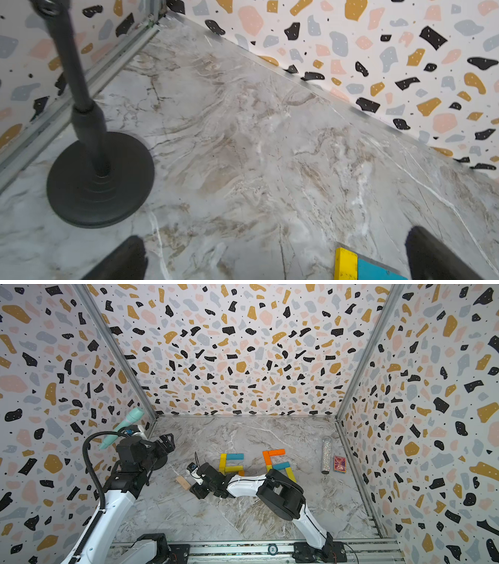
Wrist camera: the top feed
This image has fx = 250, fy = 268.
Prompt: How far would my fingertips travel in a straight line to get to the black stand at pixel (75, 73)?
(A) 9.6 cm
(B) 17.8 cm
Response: B

